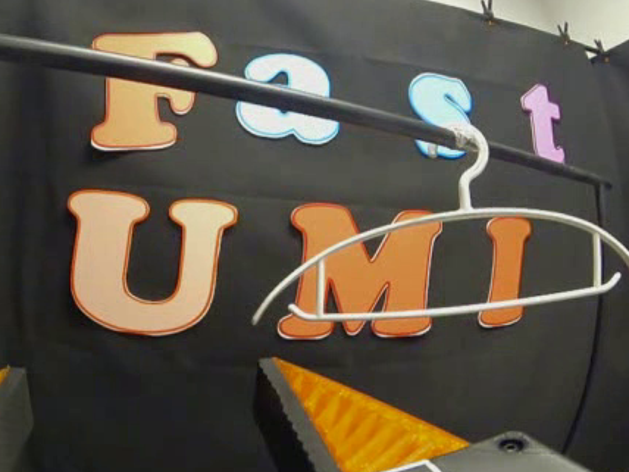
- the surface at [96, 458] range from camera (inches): 33.3
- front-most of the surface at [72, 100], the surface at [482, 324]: surface at [72, 100]
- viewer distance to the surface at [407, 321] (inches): 39.6
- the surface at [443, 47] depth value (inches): 45.5
